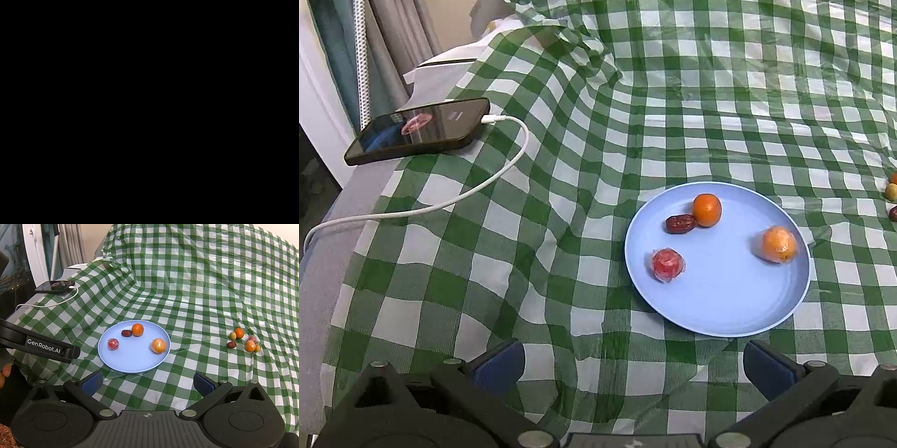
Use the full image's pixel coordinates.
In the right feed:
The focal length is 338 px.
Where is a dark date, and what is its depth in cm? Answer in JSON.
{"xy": [680, 224], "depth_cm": 36.6}
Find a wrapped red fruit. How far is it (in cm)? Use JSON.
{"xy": [667, 265], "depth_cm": 32.3}
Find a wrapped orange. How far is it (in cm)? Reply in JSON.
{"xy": [778, 243], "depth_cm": 32.8}
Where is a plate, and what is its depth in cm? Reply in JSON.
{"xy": [719, 293], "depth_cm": 33.1}
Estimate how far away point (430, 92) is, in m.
0.318
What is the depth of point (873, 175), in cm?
42.2
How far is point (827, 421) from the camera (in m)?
0.060
